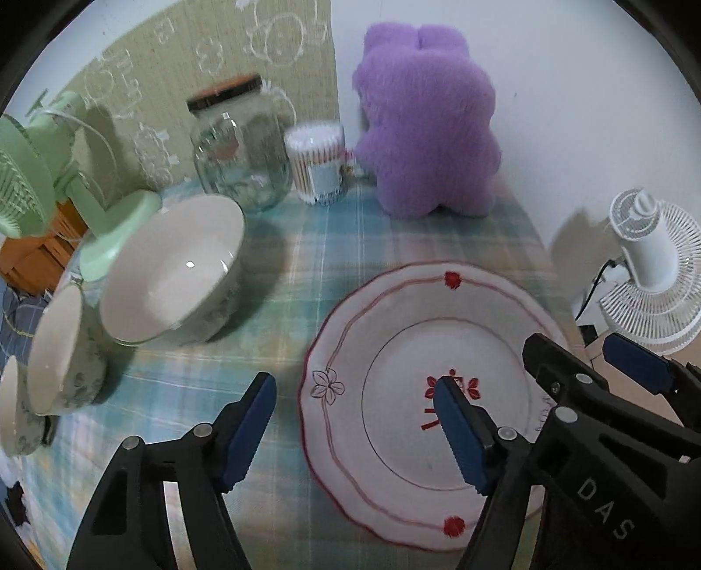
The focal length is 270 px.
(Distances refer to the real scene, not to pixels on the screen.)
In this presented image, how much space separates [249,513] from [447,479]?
4.94 inches

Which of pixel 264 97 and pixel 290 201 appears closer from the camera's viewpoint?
pixel 264 97

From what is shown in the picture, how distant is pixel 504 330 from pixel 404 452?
0.105 meters

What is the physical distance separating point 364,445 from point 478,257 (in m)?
0.178

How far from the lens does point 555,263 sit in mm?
497

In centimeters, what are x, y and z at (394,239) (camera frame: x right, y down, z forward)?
(3.6, -5.9, 23.0)

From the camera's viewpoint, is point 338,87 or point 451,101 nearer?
point 451,101

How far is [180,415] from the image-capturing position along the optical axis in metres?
0.157

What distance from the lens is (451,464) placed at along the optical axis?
13.7 centimetres

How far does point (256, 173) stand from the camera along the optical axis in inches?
8.68

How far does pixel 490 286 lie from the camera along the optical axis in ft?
0.549

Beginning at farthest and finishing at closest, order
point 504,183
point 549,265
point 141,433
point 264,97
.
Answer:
1. point 504,183
2. point 549,265
3. point 264,97
4. point 141,433

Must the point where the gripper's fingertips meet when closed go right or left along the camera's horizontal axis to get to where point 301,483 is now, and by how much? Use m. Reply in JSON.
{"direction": "left", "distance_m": 0.032}

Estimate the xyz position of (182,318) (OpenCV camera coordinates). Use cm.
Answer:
(-8.8, 0.6, 11.8)

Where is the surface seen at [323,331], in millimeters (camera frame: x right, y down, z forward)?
(-17, 14, 153)

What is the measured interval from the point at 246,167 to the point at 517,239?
0.268 meters

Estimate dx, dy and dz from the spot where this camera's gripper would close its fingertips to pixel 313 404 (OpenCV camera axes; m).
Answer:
(-0.021, 0.017, 0.003)

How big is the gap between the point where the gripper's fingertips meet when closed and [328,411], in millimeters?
25

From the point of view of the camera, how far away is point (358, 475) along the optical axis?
4.73 inches

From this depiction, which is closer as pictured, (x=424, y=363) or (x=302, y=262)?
(x=424, y=363)

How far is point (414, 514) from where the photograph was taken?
0.106 metres

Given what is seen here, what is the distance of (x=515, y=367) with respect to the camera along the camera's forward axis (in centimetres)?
15.8

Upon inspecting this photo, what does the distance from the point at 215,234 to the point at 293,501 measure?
18.9cm

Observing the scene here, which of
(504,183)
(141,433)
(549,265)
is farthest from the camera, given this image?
(504,183)

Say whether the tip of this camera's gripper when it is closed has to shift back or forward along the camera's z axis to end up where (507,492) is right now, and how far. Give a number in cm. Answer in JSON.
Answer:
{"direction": "back", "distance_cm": 8.3}

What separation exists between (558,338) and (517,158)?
0.998ft

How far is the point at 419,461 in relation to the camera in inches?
5.52
